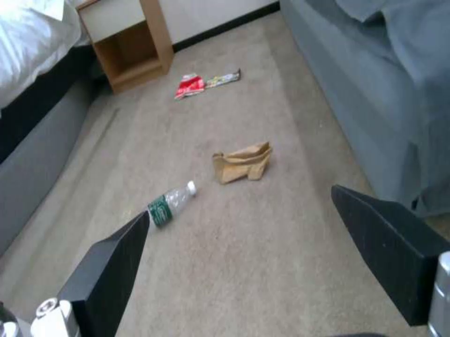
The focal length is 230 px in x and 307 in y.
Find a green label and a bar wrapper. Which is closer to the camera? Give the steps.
Green label: at (158, 207), depth ≈ 65.7 cm
Bar wrapper: at (218, 81), depth ≈ 118.3 cm
Comparison: 65.7 < 118.3
Closer: green label
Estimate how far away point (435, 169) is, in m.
0.33
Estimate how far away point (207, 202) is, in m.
0.69
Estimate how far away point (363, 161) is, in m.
0.56
